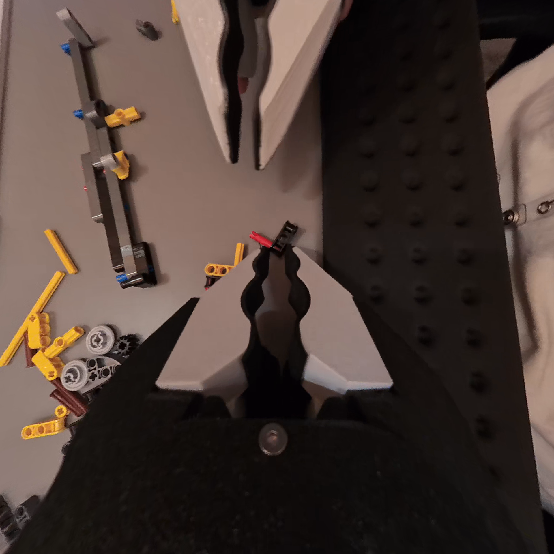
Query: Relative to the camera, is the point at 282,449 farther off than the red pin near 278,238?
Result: no
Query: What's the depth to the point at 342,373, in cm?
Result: Maybe 6.7 centimetres.
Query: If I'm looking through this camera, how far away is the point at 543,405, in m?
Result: 0.138 metres, roughly.
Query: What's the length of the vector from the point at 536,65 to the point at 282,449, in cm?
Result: Roughly 30.1 centimetres.
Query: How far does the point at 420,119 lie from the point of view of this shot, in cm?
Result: Approximately 13.9 centimetres.
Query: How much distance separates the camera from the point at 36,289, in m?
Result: It's 0.164 metres away.
